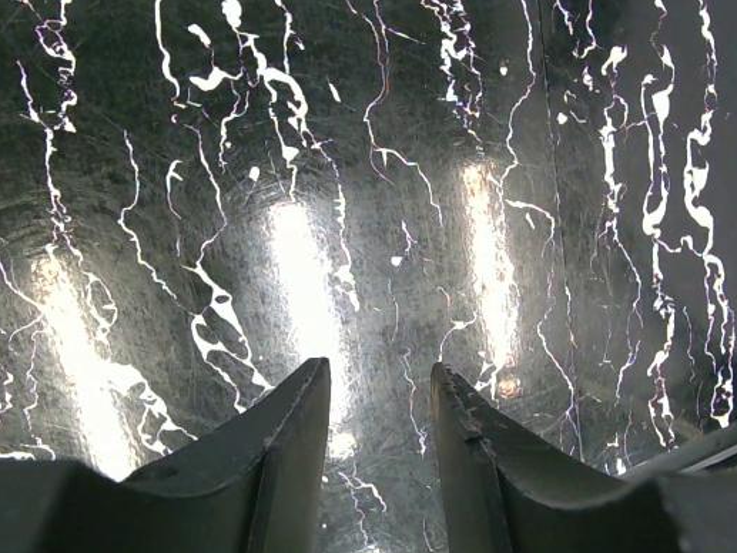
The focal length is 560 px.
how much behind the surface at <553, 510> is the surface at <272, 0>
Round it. around 23cm
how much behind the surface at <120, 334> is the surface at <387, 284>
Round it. around 4cm
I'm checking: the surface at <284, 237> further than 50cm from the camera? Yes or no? no
